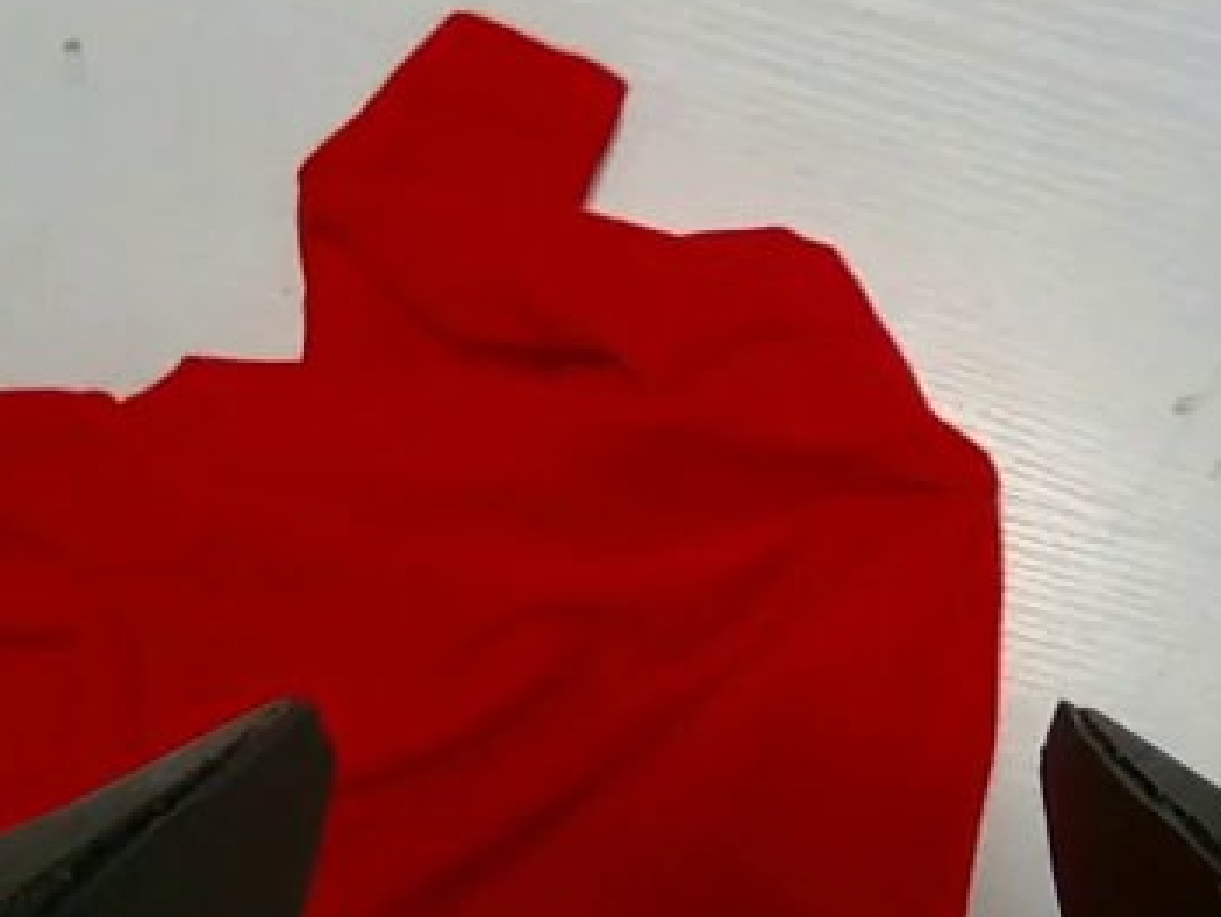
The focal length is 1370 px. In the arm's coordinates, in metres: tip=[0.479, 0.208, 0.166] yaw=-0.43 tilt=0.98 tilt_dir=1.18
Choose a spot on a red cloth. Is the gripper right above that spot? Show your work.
Red cloth: pixel (605, 528)
Spot straight below the gripper: (744, 723)
Offset right in the image ≈ -0.030 m
Offset up in the image ≈ 0.041 m
Image right, in the arm's axes = (cos(yaw), sin(yaw)) = (cos(-0.43), sin(-0.43)) = (0.909, -0.417)
Image up, in the arm's axes = (-sin(yaw), cos(yaw)) = (0.417, 0.909)
Move = offset right * image right + offset up * image up = -0.030 * (0.909, -0.417) + 0.041 * (0.417, 0.909) = (-0.010, 0.050) m
New position = tip + move = (0.479, 0.208) + (-0.010, 0.050) = (0.469, 0.258) m
Length of the move = sqrt((-0.010)^2 + 0.050^2) = 0.051 m
Lined up (within 0.02 m)? 0.051 >= 0.02, so no
